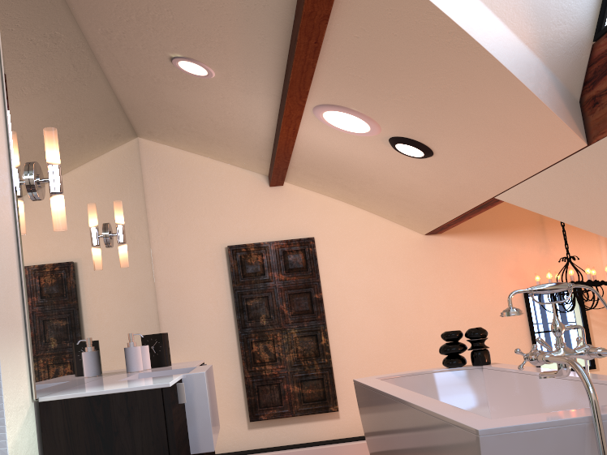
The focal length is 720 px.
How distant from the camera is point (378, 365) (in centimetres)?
527

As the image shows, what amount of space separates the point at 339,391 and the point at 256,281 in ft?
3.33

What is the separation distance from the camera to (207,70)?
3582mm

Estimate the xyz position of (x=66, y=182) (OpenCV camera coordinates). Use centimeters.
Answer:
(-90, -17, 272)

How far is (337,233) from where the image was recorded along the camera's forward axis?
17.7ft

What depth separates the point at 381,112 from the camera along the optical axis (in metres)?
3.42

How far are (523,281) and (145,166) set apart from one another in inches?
117

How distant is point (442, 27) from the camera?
8.16ft

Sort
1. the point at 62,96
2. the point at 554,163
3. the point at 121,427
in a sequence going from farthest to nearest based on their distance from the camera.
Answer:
the point at 554,163 > the point at 62,96 > the point at 121,427

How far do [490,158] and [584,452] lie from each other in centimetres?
185

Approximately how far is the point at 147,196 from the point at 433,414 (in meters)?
3.55

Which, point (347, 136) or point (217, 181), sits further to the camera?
point (217, 181)

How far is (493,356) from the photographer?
5348mm

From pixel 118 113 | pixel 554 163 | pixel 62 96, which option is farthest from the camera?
pixel 118 113

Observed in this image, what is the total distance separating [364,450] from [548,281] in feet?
5.67

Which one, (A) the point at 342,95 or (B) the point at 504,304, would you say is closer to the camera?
(A) the point at 342,95

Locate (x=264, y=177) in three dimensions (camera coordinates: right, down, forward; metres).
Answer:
(-0.30, -0.38, 5.43)

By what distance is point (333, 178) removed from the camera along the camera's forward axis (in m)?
4.89

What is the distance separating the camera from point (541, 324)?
5.41 m

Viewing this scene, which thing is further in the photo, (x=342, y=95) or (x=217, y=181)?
(x=217, y=181)

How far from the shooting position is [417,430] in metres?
2.51

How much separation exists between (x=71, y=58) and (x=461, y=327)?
3.44 m

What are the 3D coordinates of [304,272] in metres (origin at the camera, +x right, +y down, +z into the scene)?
(0.01, 0.33, 5.26)
